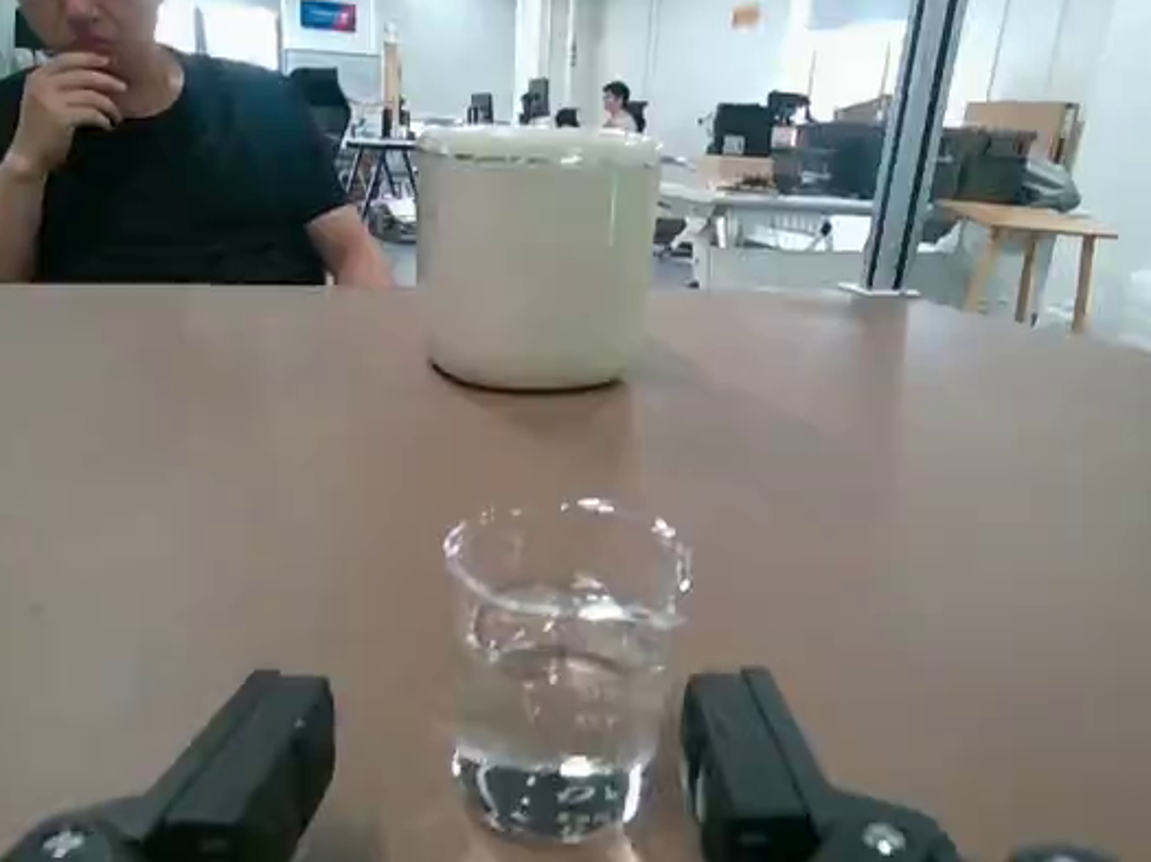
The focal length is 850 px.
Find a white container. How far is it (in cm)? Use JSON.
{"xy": [533, 213], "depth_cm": 42.9}
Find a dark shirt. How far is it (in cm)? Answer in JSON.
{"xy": [202, 191], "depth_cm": 114.2}
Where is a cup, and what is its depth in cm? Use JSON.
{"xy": [564, 729], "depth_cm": 17.3}
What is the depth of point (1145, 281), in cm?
325.6
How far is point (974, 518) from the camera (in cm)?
34.7
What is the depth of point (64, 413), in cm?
39.6
